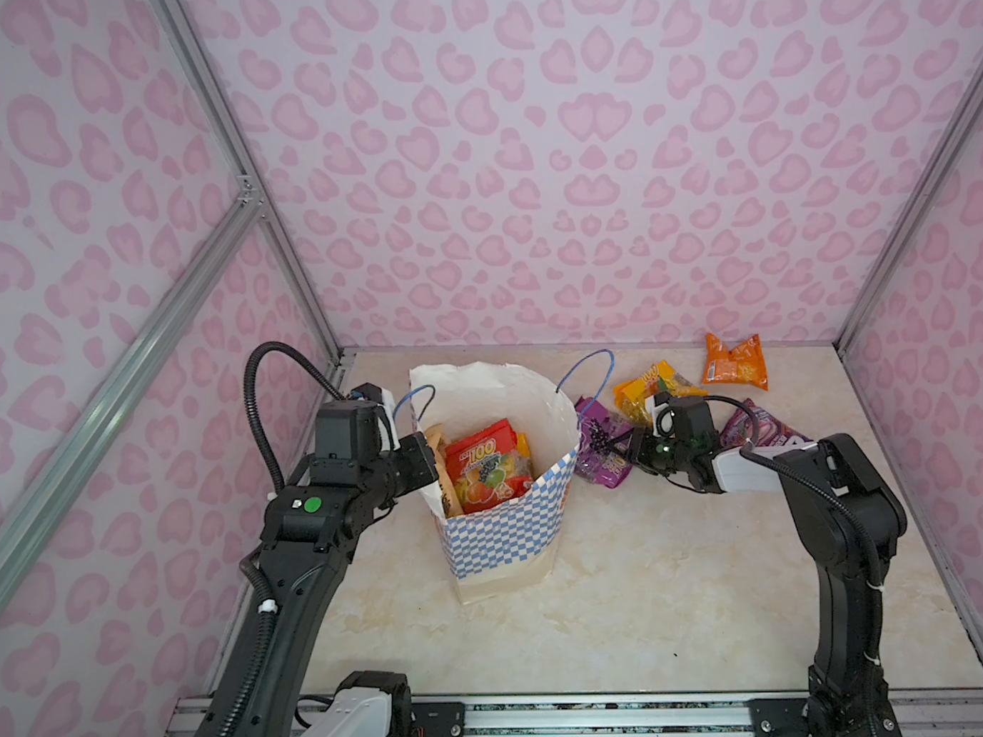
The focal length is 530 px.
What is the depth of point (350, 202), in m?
0.981
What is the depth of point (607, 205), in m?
1.001
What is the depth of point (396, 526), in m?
0.957
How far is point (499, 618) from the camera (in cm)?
84.7
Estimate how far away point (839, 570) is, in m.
0.572
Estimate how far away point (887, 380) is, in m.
1.134
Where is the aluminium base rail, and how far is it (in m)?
(517, 735), 0.756 m
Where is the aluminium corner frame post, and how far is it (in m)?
(190, 41), 0.757 m
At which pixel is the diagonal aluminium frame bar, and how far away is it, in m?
(24, 513), 0.535 m
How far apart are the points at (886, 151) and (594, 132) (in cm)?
51.3
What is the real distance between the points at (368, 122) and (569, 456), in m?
0.643
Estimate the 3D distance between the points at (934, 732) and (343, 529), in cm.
85.2
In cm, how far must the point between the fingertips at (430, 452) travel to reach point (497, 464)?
12.9
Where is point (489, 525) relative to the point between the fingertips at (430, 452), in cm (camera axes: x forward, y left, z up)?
-4.0, -9.0, -9.4
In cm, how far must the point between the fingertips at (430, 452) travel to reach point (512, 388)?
18.1
